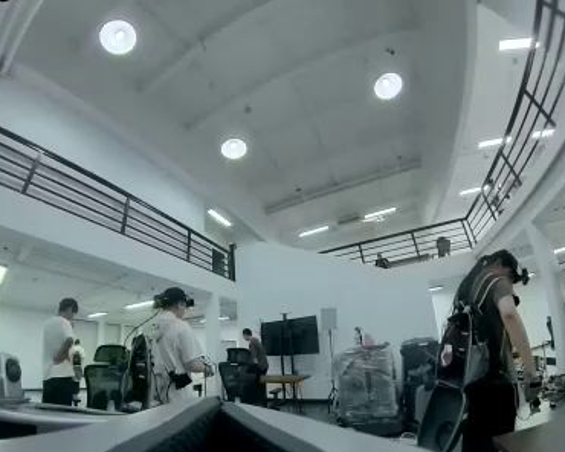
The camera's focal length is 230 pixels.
> Estimate the true distance between pixel x=338, y=138 and pixel x=338, y=90.
1.34 metres
> Calculate the distance from pixel x=179, y=116 to pixel x=388, y=194.
6.75 metres
> When you look at this picture and think about how far things are from the camera, which would you say is nearer, pixel x=191, y=75 or pixel x=338, y=138?
pixel x=191, y=75
